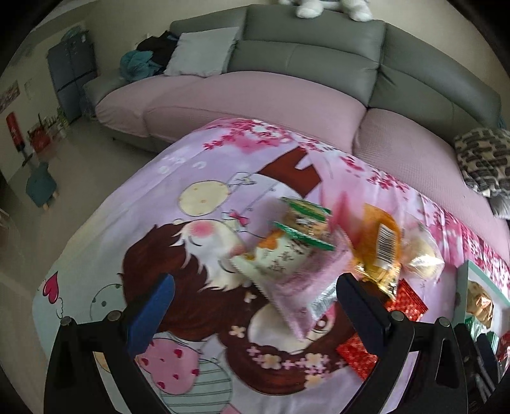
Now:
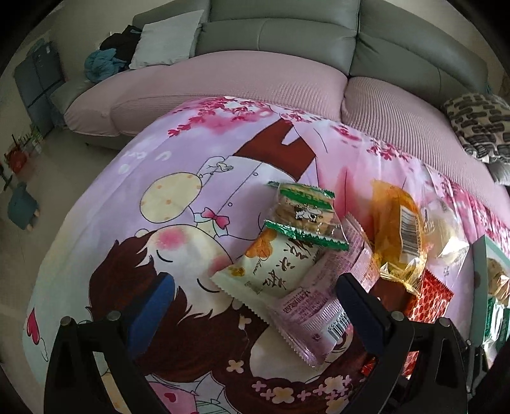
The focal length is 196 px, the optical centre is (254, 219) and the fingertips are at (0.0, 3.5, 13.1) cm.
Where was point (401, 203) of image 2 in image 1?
[382, 222]
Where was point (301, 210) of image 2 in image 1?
[301, 218]
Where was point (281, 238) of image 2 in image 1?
[285, 237]
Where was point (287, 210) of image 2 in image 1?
[291, 217]
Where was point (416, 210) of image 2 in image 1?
[395, 229]
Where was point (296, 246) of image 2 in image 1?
[296, 244]
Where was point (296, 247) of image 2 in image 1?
[296, 245]
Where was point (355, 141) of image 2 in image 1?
[358, 171]
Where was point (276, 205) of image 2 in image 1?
[284, 213]
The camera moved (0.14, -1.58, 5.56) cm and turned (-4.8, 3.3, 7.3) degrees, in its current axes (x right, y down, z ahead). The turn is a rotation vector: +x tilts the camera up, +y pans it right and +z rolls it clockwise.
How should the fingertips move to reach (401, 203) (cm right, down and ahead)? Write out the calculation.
In image 1: (382, 222)
Lens distortion: too large to triangulate
Depth by eye: about 13.8 cm
Right of the camera: about 13.1 cm
Down from the camera: about -1.4 cm
From the fingertips = (right, down, depth) - fingertips = (13.1, -1.4, 13.8) - (0.0, 3.5, 13.1) = (13.1, -4.9, 0.7) cm
Between the fingers? no
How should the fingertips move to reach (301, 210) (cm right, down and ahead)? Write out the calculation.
In image 1: (301, 218)
Lens distortion: small
Corrected for the turn = (301, 218) rotated by (4.8, -3.3, -7.3) degrees = (288, 196)
Disparity in y = 196 - 210 = -14 px
Pixels from centre = 196 - 219 = -23 px
Depth = (focal length * move down - pixels from centre * move ahead) / disparity = (196 * (-1.58) - (-23) * 5.56) / (-14) = (-309.68 - (-127.88)) / (-14) = -181.8 / (-14) = 13.0 cm
Right of the camera = (x - centre x) * depth / focal length = (301 - 254) * 13.0 / 196 = 3.1 cm
Down from the camera = (y - centre y) * depth / focal length = (210 - 219) * 13.0 / 196 = -0.6 cm
From the fingertips = (right, down, depth) - fingertips = (3.1, -0.6, 13.0) - (0.0, 3.5, 13.1) = (3.1, -4.1, -0.1) cm
Between the fingers? no
